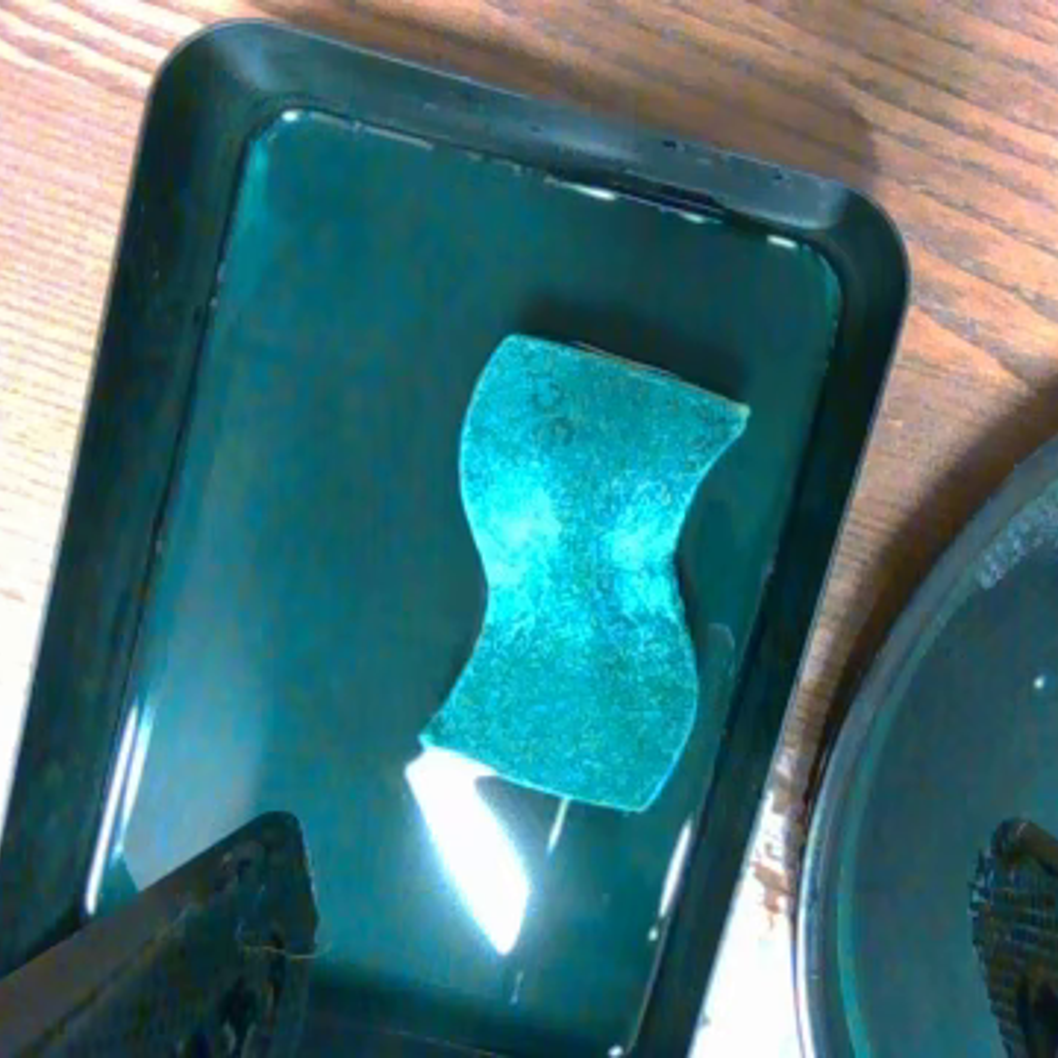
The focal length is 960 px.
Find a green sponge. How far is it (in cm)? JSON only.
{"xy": [583, 574], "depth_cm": 26.3}
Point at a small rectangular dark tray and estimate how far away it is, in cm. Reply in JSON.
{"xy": [83, 592], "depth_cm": 25.2}
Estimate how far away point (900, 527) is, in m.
0.285
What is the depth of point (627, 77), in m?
0.271
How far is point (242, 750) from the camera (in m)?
0.284
